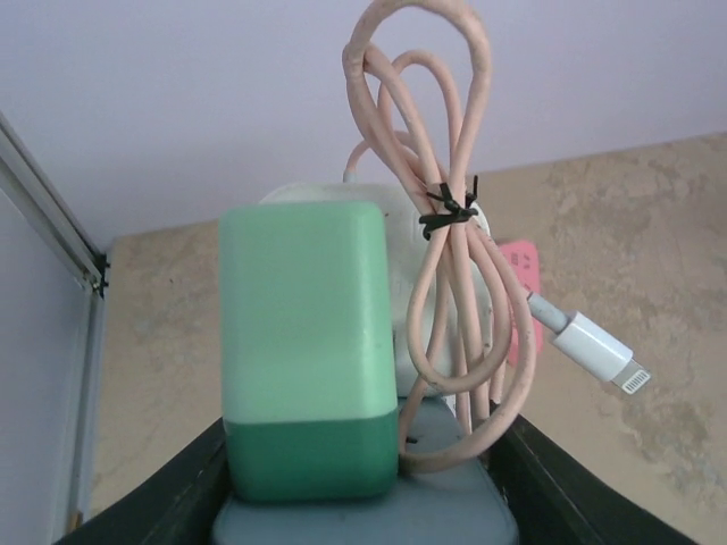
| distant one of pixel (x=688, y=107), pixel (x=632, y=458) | pixel (x=688, y=107) |
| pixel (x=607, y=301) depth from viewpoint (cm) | 50.8 |
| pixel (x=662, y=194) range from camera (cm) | 61.9 |
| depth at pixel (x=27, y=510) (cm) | 36.3 |
